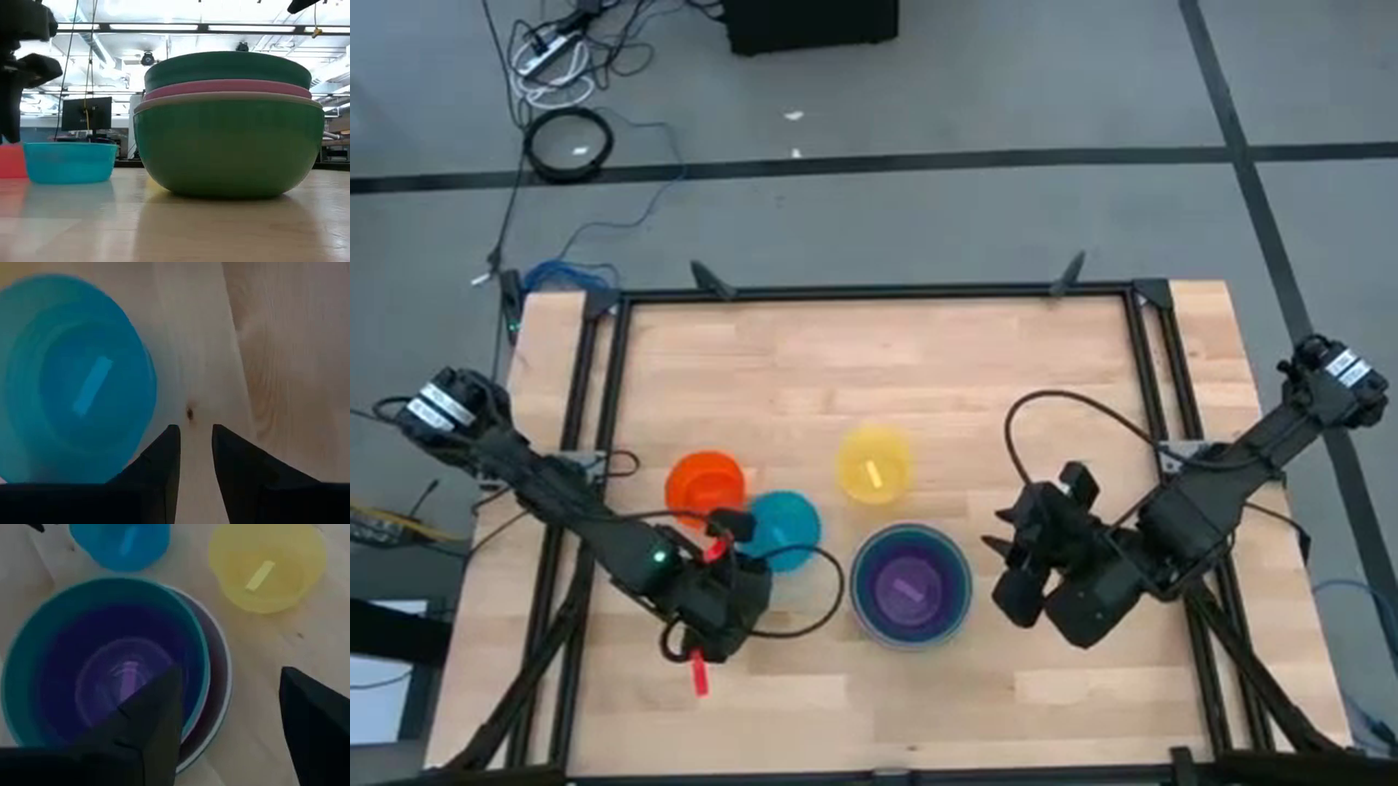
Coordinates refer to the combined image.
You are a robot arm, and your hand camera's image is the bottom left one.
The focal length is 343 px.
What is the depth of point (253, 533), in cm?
38.7
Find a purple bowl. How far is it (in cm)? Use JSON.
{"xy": [118, 670], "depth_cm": 30.2}
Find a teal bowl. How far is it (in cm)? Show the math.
Pixel: (28, 670)
Endpoints: (5, 665), (209, 656)
Span in the image = √((209 - 5)² + (665 - 656)²) = 204 px
Physical span ≈ 15.0 cm
Depth = focal length × physical span / span in the image = 343 × 15.0 / 204 = 25.2 cm
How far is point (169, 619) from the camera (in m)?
0.282
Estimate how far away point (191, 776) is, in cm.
30.0
